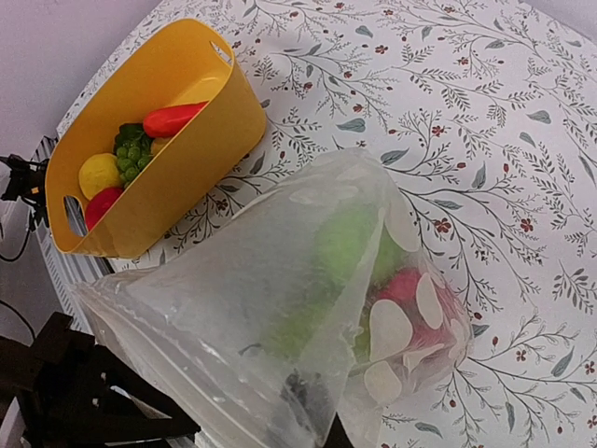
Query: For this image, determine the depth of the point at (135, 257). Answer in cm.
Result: It's 38.1 centimetres away.
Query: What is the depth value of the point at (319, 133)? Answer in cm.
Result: Roughly 36.0 centimetres from the viewpoint.
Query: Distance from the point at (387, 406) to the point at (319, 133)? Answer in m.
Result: Straight line: 0.302 metres.
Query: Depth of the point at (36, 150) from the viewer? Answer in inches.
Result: Depth: 25.2 inches.
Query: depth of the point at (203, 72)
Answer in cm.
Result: The depth is 43.1 centimetres.
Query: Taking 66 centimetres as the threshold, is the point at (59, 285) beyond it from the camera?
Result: no
